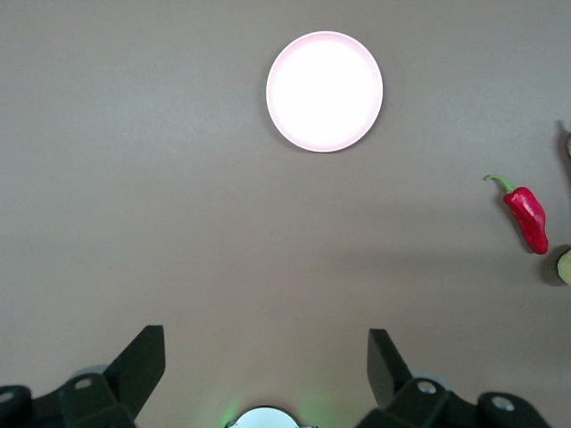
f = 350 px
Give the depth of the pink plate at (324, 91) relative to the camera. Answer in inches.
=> From where the picture was taken, the pink plate at (324, 91) is about 23.6 inches away.
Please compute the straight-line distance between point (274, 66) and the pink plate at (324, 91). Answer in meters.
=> The straight-line distance between point (274, 66) and the pink plate at (324, 91) is 0.095 meters.
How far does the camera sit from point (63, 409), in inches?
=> In camera coordinates, point (63, 409) has a depth of 3.7 inches.
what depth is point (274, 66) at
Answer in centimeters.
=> Point (274, 66) is at a depth of 58.2 centimeters.
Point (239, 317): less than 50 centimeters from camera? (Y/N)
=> N
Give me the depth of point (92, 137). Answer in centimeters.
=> The distance from the camera to point (92, 137) is 63.8 centimeters.
